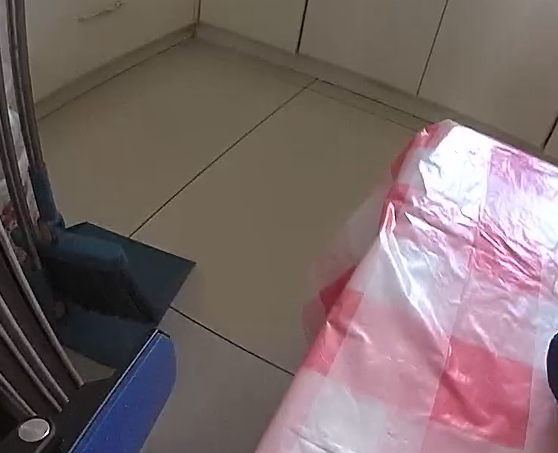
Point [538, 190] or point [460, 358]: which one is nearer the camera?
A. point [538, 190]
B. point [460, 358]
B
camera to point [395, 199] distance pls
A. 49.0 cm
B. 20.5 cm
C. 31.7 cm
C
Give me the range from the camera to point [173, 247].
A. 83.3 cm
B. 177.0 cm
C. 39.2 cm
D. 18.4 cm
A
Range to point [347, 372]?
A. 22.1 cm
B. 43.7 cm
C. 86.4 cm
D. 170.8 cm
A
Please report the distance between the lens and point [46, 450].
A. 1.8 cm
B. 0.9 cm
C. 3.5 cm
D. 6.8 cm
D
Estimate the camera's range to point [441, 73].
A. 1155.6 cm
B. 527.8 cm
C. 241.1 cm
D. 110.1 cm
D
